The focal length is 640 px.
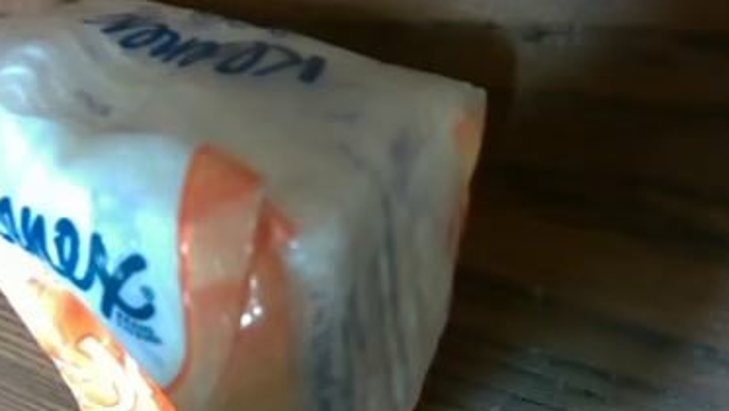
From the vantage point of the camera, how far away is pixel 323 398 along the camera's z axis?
0.171 feet

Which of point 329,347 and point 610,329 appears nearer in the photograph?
point 329,347

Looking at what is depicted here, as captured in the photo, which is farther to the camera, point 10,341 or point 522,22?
point 10,341

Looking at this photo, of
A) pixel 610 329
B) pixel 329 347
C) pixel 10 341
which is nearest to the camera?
pixel 329 347

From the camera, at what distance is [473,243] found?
0.073 meters

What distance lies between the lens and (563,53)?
0.060 m

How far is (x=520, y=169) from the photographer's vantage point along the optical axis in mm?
67

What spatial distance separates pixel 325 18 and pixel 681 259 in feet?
0.143

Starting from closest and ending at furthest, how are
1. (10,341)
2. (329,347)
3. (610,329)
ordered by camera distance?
(329,347) < (610,329) < (10,341)

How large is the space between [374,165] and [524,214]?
24 mm

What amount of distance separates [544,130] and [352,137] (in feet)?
0.072

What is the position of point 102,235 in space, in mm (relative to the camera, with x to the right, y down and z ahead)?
(-22, 3, 52)

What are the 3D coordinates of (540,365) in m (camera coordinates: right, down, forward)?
(0.022, 0.020, 0.078)

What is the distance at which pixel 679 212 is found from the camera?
2.47 inches

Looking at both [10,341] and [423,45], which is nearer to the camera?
[423,45]

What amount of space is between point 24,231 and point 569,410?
6.7 cm

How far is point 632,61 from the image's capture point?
58mm

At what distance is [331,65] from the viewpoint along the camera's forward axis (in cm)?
6.1

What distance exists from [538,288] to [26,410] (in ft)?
0.436

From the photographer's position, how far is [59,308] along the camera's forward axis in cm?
7.4

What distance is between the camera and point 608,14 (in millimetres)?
57

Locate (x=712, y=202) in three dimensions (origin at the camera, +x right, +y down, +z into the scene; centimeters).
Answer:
(3.2, 0.0, 6.1)

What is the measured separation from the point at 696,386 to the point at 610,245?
0.066ft
